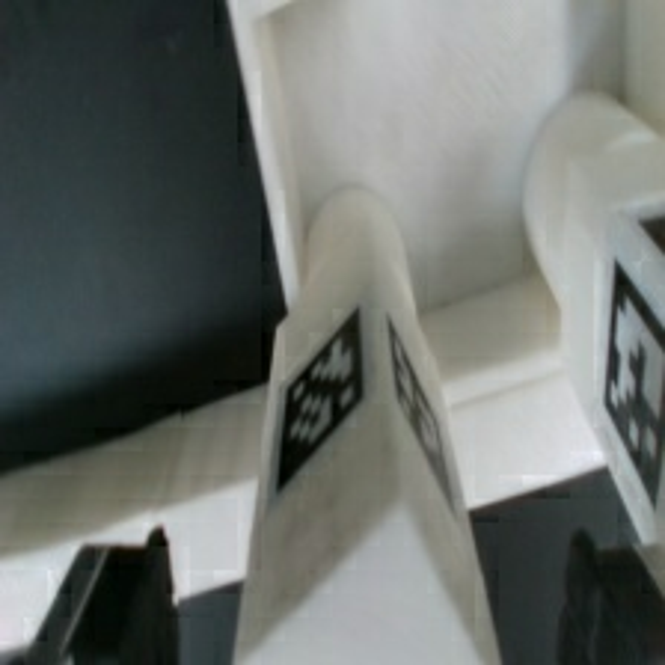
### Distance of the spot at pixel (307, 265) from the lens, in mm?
Around 126mm.

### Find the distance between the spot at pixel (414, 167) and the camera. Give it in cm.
Roughly 14.0cm from the viewpoint.

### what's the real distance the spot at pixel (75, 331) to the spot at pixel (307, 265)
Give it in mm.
That's roughly 85mm.

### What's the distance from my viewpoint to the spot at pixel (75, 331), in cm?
15.6cm.

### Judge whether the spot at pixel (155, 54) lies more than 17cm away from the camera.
nope

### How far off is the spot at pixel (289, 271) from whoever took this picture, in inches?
Depth: 4.7in.

